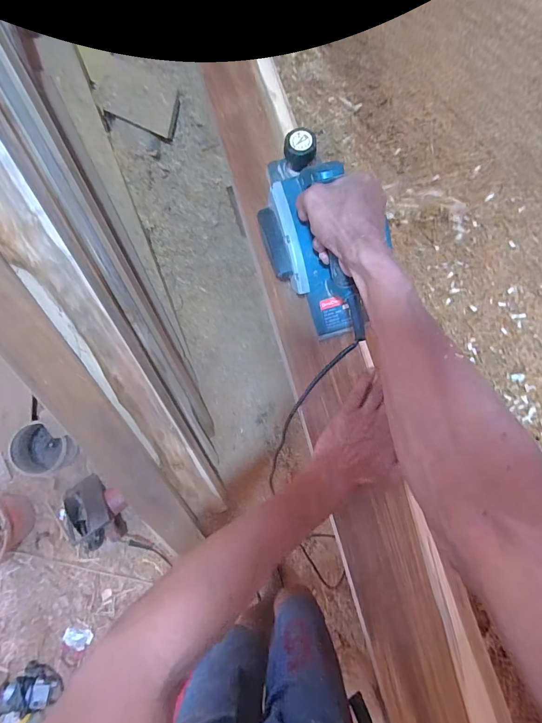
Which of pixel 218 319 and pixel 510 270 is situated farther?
pixel 218 319

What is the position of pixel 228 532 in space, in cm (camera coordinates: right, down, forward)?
(-4.1, 16.3, 34.1)

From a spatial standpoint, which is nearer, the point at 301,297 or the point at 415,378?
the point at 415,378

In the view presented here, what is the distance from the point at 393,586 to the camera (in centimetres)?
44.5

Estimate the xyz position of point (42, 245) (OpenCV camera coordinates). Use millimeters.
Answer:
(-430, -218, 673)

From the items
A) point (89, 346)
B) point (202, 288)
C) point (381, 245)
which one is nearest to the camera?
point (381, 245)

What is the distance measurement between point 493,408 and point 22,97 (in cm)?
90.6

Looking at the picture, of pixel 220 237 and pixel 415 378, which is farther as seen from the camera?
pixel 220 237

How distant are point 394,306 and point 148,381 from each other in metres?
0.717

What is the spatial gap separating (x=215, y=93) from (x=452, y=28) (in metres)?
0.423

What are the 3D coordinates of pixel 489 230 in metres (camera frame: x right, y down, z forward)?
(0.345, -0.206, 0.563)

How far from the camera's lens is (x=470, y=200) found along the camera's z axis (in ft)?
1.909

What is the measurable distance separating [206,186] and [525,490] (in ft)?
3.365

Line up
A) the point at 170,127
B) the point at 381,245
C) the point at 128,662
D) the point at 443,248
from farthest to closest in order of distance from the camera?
the point at 170,127
the point at 443,248
the point at 381,245
the point at 128,662

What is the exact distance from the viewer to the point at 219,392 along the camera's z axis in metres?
1.351

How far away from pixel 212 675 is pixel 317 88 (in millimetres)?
1078

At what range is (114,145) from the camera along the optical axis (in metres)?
0.933

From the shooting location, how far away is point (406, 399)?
0.928 ft

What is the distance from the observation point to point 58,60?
0.821 meters

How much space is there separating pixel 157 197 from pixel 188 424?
2.238ft

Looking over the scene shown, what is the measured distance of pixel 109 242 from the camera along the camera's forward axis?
880mm

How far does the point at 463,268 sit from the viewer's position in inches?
22.60

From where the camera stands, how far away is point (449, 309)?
0.578 m
